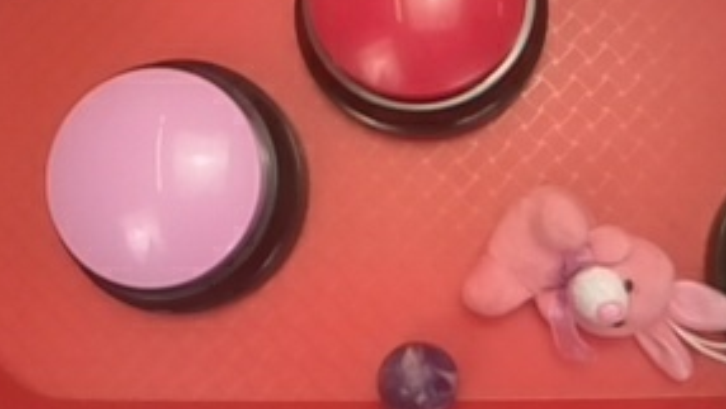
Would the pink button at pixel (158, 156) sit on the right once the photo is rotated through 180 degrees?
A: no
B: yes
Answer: B
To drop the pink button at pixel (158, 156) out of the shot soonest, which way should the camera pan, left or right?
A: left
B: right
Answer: B
